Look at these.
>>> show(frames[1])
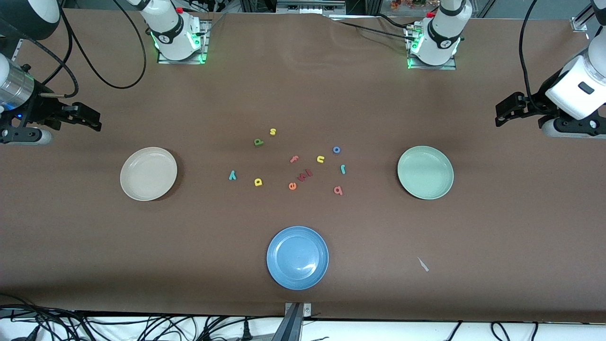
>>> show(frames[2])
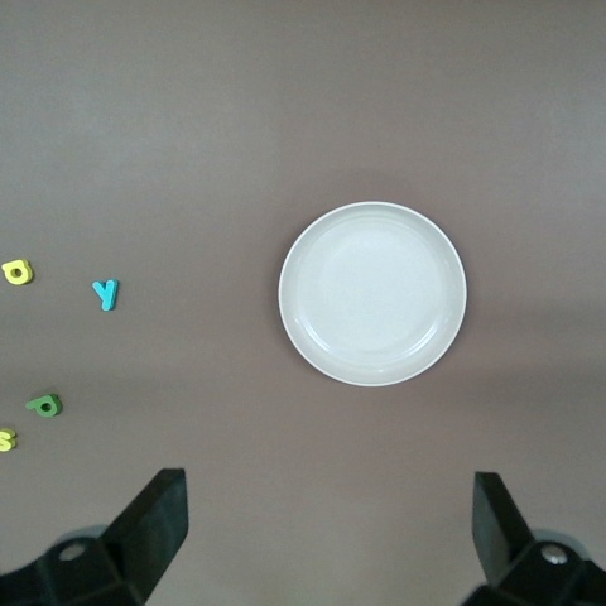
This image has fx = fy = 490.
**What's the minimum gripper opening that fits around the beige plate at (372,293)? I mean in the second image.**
19.9 centimeters

